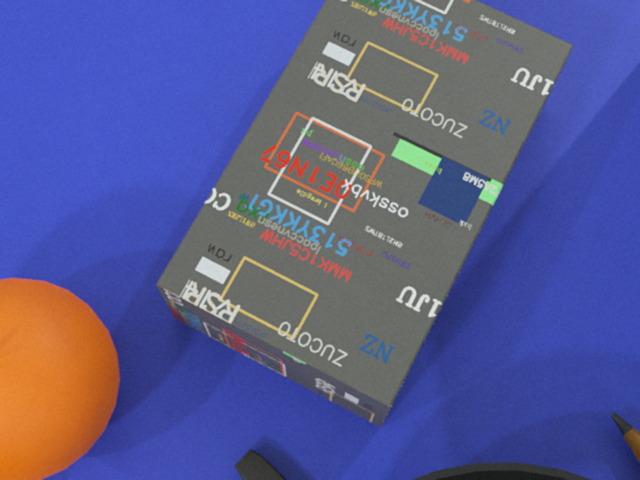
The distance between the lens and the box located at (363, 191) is 42.2 cm.
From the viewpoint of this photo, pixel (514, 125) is 43.1 cm away.
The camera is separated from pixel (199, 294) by 40.9 cm.
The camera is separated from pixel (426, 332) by 40.5 cm.
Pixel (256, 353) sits 44.0 cm from the camera.
